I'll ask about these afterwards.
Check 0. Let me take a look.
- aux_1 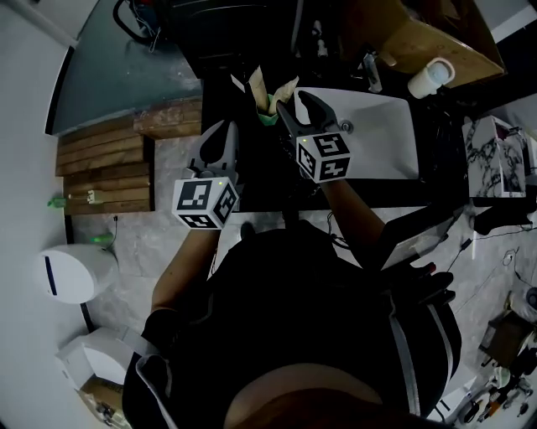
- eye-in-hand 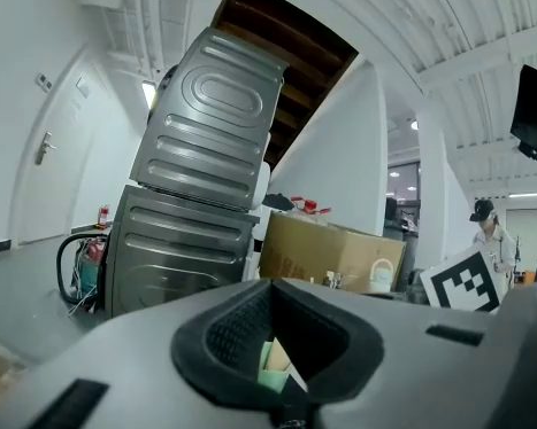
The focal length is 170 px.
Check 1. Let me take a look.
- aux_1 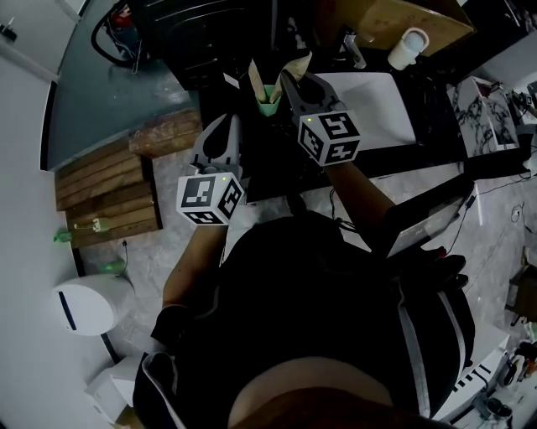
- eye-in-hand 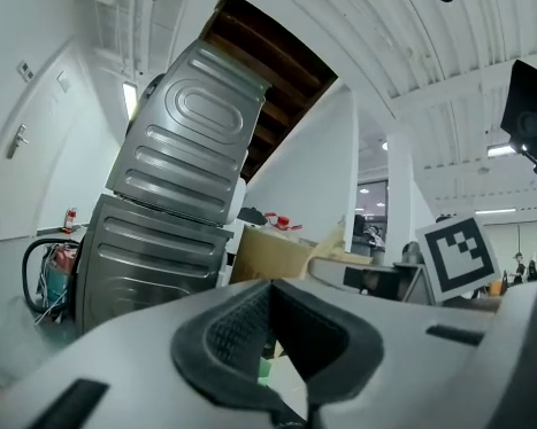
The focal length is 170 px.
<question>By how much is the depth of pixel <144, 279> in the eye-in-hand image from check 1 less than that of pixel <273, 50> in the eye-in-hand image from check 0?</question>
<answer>59.4 centimeters</answer>
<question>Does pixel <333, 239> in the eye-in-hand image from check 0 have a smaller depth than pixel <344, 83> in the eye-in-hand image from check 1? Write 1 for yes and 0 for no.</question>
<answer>1</answer>
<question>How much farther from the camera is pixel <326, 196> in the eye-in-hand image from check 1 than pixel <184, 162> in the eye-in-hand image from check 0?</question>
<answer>77.1 centimeters</answer>
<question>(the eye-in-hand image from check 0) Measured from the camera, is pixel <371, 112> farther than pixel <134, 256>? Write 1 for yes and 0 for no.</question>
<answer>1</answer>
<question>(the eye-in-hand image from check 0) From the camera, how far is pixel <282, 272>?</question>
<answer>79.7 centimeters</answer>
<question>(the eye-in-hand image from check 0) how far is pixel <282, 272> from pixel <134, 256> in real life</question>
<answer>61.1 centimeters</answer>
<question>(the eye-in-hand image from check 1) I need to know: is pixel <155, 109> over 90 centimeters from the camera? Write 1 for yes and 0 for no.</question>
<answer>0</answer>
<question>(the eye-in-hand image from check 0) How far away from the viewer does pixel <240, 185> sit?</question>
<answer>67.1 centimeters</answer>
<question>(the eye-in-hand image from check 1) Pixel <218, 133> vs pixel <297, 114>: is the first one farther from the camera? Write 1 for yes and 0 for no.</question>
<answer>0</answer>
